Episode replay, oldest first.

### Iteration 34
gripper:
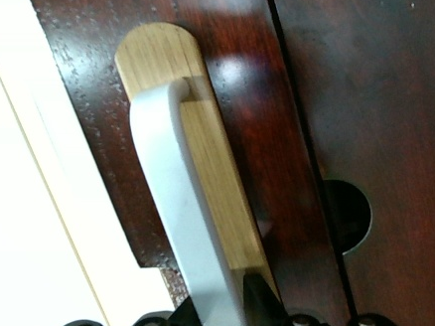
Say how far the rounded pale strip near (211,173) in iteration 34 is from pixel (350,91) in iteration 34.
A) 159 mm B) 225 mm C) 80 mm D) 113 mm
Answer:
C)
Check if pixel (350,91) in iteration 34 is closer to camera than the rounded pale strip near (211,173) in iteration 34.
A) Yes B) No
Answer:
B)

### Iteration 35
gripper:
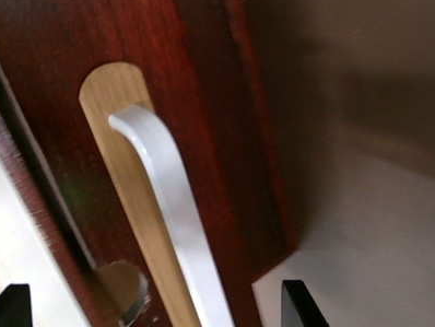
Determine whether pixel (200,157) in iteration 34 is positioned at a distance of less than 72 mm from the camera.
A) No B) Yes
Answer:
A)
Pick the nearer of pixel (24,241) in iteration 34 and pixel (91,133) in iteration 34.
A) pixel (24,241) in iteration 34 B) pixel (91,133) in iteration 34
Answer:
B)
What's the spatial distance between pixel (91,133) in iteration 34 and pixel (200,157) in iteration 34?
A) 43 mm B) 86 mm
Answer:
A)
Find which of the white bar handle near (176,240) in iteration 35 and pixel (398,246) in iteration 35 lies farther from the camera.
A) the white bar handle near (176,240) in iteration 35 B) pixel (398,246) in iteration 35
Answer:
B)
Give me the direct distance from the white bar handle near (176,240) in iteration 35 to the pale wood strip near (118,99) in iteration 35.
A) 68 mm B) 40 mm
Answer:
A)
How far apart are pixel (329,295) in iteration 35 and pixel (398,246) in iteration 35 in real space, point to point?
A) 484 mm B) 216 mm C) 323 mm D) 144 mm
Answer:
D)
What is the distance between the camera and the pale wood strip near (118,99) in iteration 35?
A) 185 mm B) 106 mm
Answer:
A)
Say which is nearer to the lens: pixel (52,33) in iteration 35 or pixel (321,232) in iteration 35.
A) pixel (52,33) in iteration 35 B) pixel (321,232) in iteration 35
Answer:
A)
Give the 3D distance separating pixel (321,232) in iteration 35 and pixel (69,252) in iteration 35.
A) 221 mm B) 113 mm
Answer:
A)
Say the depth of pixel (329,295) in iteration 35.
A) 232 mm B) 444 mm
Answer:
B)
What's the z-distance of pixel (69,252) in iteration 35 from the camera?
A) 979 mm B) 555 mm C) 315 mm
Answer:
C)
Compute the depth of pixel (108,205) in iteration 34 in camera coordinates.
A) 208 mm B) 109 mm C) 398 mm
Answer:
A)
